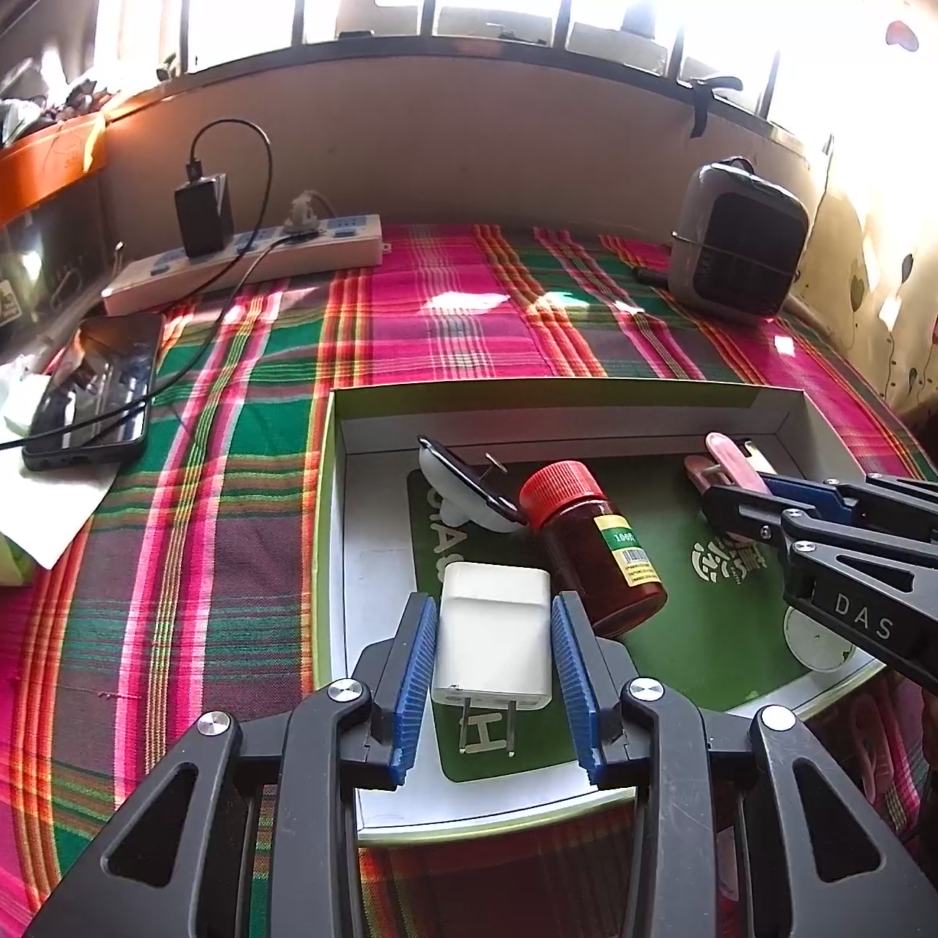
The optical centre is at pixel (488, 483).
how far is the bottle from the camera along each axis (x right, y down, z forward)? give three numbers in cm.
=> (3.2, 2.0, 12.7)
